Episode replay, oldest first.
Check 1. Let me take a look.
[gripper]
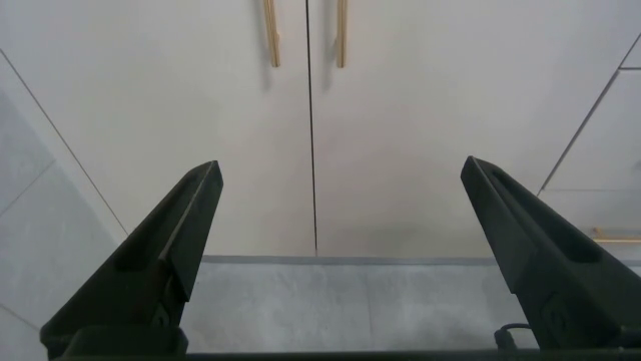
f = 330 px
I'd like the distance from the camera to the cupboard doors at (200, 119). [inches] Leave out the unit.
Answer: 16.6
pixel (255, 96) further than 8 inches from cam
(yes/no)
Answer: Yes.
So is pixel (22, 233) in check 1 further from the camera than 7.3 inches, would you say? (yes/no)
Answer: Yes.
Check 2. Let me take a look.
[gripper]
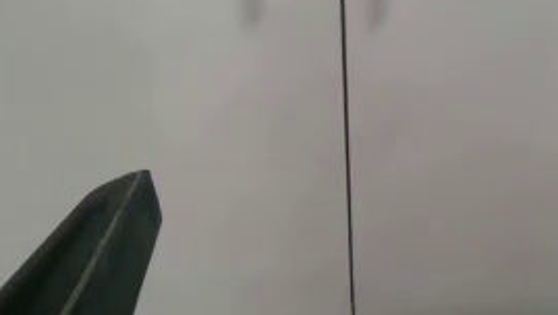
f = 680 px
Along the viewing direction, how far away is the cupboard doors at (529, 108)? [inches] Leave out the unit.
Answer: 16.6
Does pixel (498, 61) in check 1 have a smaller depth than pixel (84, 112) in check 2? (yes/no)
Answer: Yes.
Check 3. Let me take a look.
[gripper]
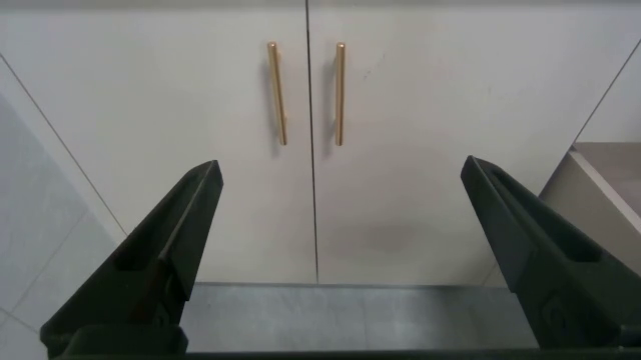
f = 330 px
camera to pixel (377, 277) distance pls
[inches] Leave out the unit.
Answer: 26.8
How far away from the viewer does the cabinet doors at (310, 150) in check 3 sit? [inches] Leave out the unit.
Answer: 17.7
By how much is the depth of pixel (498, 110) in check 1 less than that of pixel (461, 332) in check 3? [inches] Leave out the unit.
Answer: 12.7
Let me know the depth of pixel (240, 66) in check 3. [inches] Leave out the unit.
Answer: 14.5
